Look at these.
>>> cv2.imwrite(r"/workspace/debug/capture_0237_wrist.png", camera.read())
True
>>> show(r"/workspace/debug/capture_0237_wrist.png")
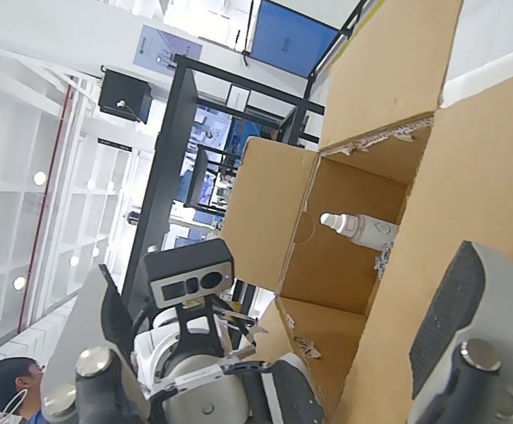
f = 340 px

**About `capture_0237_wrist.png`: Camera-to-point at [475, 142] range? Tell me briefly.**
Roughly 6.5 inches from the viewpoint.

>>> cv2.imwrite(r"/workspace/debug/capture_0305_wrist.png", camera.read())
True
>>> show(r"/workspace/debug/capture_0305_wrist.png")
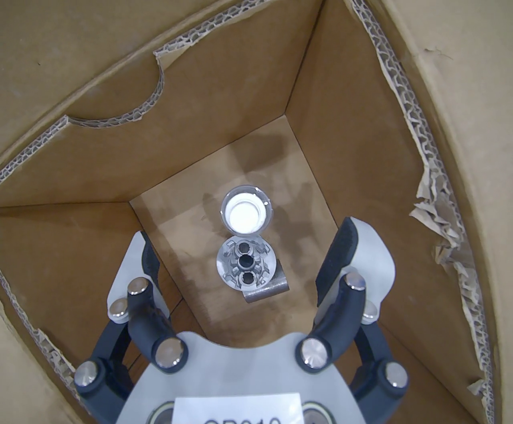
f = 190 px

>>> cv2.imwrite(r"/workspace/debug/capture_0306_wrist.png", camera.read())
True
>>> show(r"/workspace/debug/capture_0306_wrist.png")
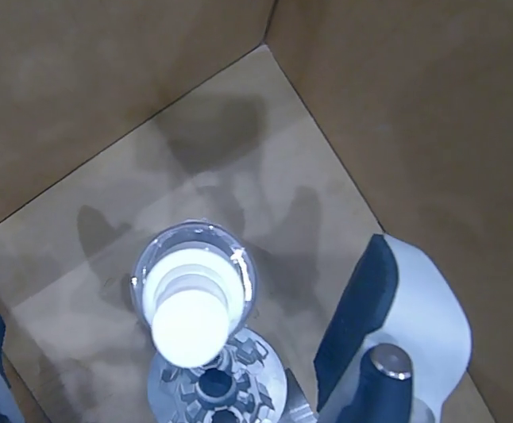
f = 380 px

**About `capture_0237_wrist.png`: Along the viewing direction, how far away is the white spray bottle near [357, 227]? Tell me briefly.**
Estimated at 16.4 inches.

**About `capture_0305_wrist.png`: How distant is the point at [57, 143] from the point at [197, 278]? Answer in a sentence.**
I get 7.6 inches.

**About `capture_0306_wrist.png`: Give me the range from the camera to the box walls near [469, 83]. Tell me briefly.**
Roughly 4.3 inches.

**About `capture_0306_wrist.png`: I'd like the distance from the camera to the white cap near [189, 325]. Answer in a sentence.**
It's about 3.2 inches away.

